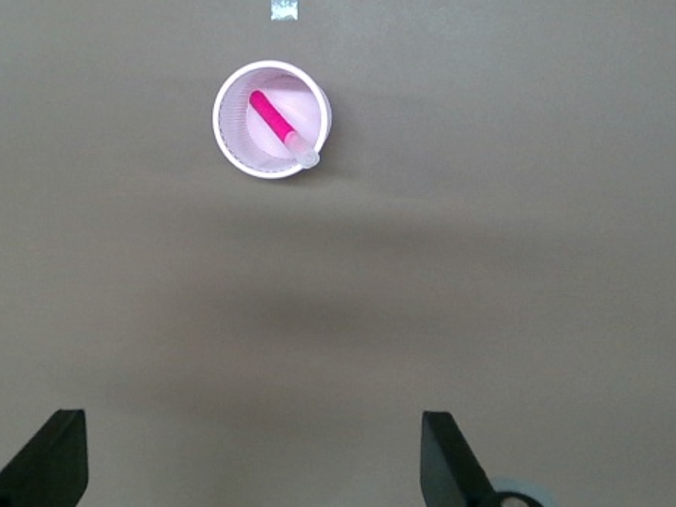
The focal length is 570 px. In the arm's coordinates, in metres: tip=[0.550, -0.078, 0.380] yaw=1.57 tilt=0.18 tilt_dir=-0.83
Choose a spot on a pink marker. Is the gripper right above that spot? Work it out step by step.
Pink marker: pixel (305, 156)
Spot straight below the gripper: (336, 189)
Gap right in the picture: about -0.014 m
Gap up in the picture: about 0.047 m
Picture right, in the arm's axes = (cos(yaw), sin(yaw)) = (cos(1.57), sin(1.57)) = (0.001, 1.000)
Picture up, in the arm's axes = (-sin(yaw), cos(yaw)) = (-1.000, 0.001)
Move = gap right * picture right + gap up * picture up = -0.014 * (0.001, 1.000) + 0.047 * (-1.000, 0.001) = (-0.047, -0.014) m
Goal = tip + move = (0.550, -0.078) + (-0.047, -0.014) = (0.503, -0.092) m
Distance to move = sqrt((-0.047)^2 + (-0.014)^2) = 0.049 m
Lined up (within 0.02 m)? 0.049 >= 0.02, so no
